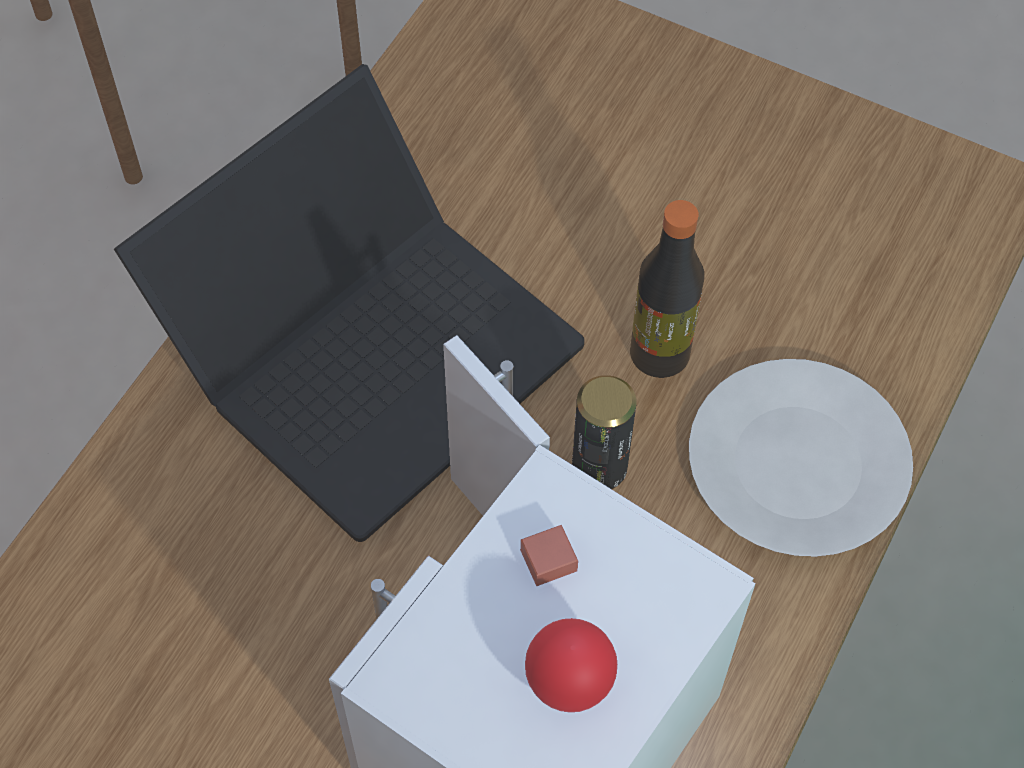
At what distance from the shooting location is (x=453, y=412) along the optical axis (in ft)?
4.835

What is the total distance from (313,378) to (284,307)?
0.247 ft

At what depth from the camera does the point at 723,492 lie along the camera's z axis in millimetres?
1583

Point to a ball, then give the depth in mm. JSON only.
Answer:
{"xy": [571, 665], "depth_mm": 1180}

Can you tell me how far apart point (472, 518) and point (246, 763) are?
0.305 m

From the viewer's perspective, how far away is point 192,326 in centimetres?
159.1

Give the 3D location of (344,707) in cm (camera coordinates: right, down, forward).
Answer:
(-12.5, 24.2, 126.1)

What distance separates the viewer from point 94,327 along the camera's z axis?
8.050ft

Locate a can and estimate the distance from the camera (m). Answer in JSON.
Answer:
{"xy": [604, 429], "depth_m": 1.487}

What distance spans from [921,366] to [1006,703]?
2.294 ft

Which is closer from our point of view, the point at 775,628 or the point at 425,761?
the point at 425,761

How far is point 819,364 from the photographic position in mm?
1647

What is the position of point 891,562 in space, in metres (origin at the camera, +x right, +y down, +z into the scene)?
(0.511, 0.240, 2.270)

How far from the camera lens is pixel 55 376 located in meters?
2.411

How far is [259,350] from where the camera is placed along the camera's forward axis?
164.3cm

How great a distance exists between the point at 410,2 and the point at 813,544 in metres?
1.517

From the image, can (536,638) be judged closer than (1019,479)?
Yes

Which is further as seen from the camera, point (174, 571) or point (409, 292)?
point (409, 292)

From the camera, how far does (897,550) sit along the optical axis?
2279 mm
